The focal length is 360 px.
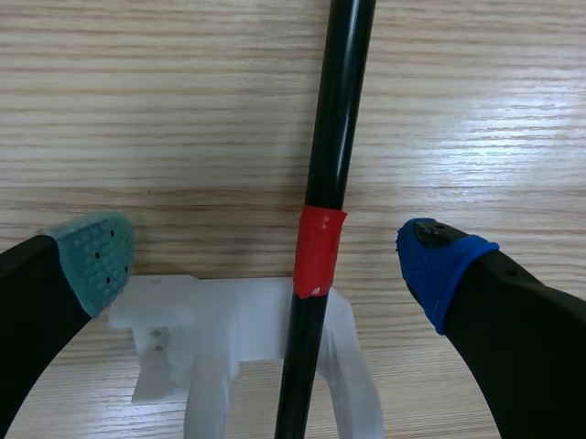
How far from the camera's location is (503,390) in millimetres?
76

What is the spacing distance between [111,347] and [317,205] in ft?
0.393

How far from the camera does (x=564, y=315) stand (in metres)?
0.060

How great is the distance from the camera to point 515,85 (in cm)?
12.9

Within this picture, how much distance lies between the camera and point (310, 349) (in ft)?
0.409

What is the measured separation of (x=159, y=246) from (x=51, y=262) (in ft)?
0.183

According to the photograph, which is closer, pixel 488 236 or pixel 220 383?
pixel 220 383

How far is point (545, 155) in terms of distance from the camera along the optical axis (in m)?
0.142

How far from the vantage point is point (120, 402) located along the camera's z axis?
0.174 metres

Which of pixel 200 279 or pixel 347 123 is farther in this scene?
pixel 200 279

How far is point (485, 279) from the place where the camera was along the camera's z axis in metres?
0.080

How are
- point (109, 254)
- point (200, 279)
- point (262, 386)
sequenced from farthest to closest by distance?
point (262, 386)
point (200, 279)
point (109, 254)

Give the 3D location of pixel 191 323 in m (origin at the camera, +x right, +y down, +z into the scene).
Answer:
(-0.039, 0.039, 0.132)

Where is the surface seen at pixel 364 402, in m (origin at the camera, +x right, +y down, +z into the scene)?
(0.021, 0.059, 0.113)

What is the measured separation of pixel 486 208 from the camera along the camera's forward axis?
0.150 meters

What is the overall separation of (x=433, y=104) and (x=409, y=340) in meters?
0.113
